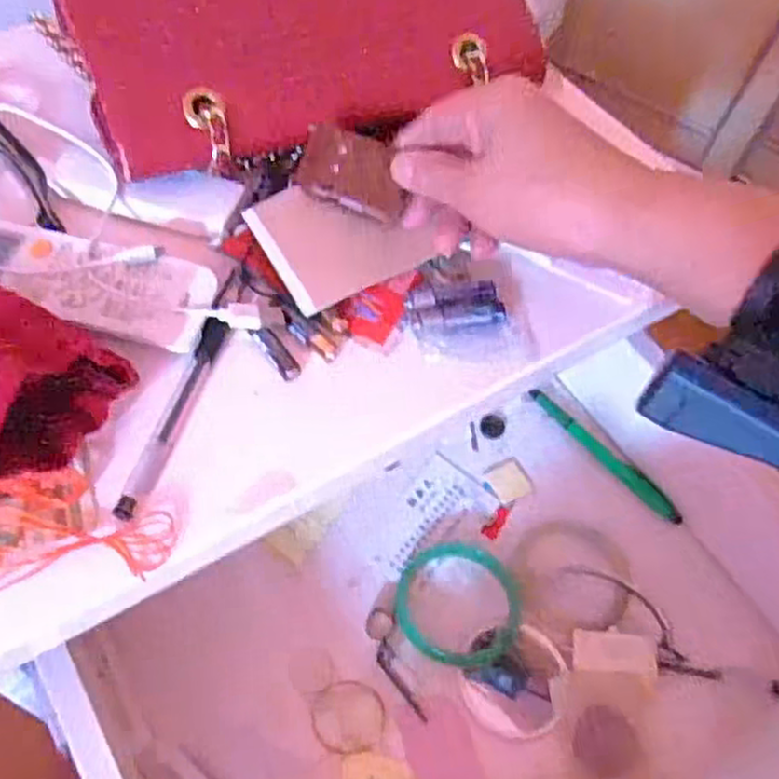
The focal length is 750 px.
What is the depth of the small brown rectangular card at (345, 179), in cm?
37.2
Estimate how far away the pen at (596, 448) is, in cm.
52.1
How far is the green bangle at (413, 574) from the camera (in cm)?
45.9
